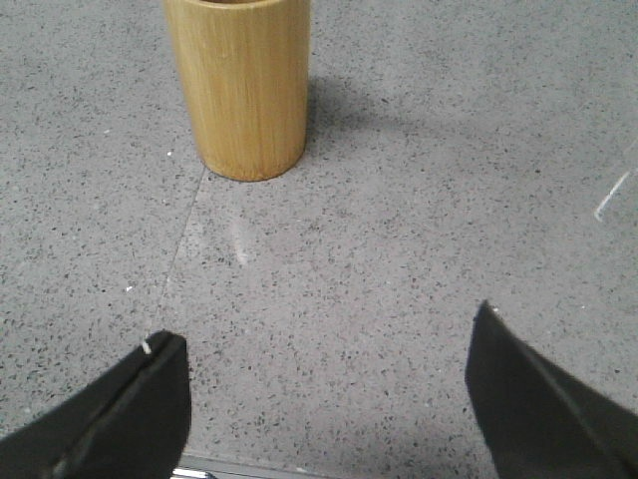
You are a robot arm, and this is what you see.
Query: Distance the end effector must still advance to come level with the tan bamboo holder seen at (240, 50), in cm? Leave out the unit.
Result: 17.3
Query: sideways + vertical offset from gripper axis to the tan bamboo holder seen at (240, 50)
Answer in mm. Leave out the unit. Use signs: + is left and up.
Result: [+43, +67]
